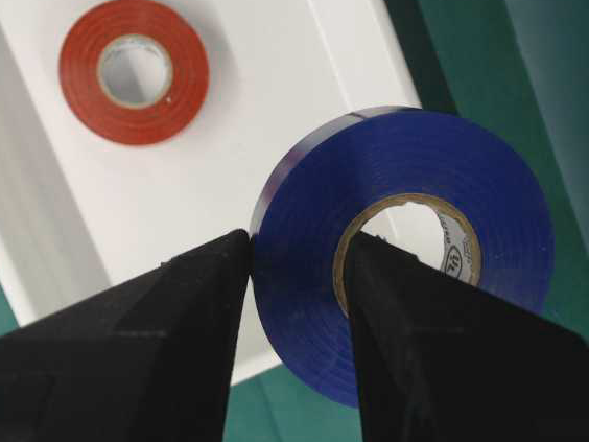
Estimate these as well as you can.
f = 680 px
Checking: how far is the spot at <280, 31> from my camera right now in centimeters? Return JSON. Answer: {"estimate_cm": 36.9}
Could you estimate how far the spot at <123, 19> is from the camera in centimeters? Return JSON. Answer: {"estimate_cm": 33.5}
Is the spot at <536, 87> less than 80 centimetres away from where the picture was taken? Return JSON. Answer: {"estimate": true}
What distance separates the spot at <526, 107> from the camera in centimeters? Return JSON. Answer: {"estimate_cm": 39.9}
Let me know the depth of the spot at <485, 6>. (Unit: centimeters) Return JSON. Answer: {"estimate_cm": 39.0}
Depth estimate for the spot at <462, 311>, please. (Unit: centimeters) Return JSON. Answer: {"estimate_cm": 9.7}
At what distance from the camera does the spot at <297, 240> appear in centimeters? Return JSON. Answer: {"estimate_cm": 14.7}
